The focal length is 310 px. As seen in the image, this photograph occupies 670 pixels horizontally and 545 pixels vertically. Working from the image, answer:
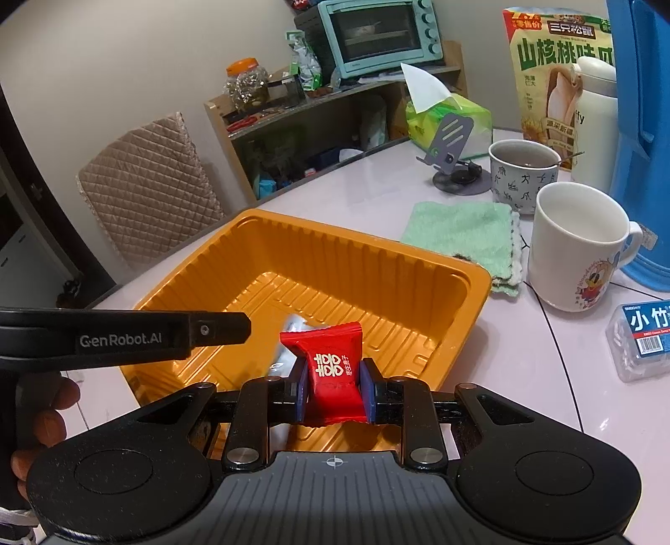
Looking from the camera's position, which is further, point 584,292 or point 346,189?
point 346,189

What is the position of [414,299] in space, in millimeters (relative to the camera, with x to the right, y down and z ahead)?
(61, 7, 237)

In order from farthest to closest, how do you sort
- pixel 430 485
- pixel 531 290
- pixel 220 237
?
pixel 220 237, pixel 531 290, pixel 430 485

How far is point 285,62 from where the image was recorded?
0.992 meters

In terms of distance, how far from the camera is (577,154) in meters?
0.274

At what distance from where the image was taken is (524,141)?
303 millimetres

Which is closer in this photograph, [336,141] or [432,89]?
[432,89]

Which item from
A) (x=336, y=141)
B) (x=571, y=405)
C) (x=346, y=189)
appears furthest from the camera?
(x=336, y=141)

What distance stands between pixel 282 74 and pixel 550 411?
1.291 metres

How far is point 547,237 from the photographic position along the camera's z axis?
189mm

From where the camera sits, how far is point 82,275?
7.659ft

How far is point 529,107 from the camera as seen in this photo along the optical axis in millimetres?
323

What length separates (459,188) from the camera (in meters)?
0.384

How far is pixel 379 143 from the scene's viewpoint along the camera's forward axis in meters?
1.079

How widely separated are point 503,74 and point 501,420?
1.156 meters

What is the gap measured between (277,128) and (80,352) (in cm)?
129.0

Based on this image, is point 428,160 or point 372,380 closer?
point 372,380

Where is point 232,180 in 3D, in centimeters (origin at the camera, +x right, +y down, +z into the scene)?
(-43.2, -46.2, 122.3)

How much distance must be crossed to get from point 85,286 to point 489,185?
3.088 meters

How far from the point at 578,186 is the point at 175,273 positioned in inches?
15.38

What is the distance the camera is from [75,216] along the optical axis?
37.84 inches

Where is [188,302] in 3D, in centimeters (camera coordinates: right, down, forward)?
(-15.3, 1.3, 30.3)

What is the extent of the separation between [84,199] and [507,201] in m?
1.161
